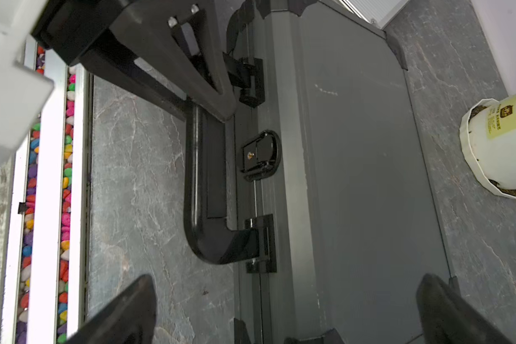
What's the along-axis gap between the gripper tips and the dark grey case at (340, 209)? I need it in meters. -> 0.105 m.
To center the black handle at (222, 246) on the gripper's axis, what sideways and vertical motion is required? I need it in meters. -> 0.039 m to the left; 0.047 m down.
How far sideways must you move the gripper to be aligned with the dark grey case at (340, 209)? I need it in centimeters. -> 4.0 cm to the right.
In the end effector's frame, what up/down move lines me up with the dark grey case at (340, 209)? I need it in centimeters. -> 5.5 cm down.
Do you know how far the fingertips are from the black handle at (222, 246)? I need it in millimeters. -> 87 mm.
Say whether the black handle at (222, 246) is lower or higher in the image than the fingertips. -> Higher.
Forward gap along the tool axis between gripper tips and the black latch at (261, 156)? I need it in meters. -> 0.115 m.
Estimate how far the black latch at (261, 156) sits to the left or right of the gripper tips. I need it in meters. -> 0.018 m to the left.
